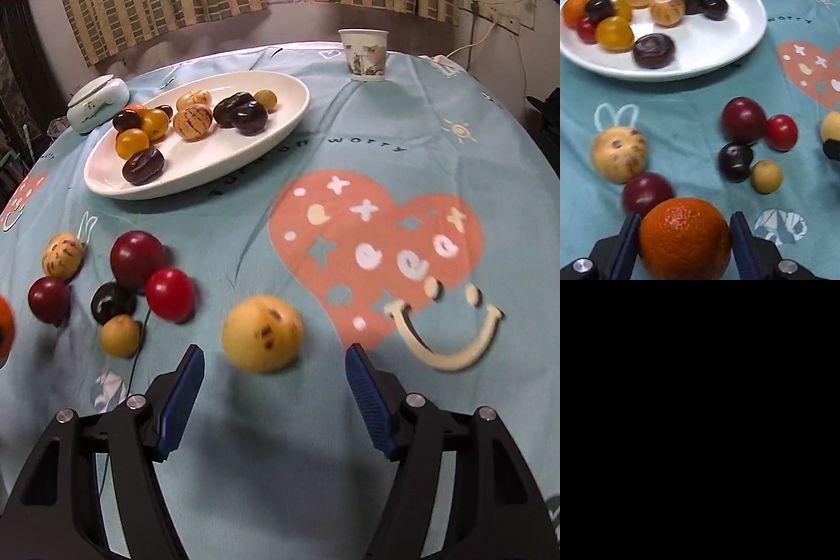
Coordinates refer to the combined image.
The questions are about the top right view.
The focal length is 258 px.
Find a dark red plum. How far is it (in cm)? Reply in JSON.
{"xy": [646, 193], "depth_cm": 16.8}
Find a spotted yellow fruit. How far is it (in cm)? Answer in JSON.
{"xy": [619, 153], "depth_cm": 18.4}
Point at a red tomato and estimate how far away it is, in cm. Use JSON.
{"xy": [781, 131], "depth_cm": 20.5}
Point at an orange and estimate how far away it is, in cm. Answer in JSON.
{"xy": [685, 251], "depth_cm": 9.9}
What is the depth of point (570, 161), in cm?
20.9
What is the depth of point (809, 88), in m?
0.253
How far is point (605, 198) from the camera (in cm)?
19.6
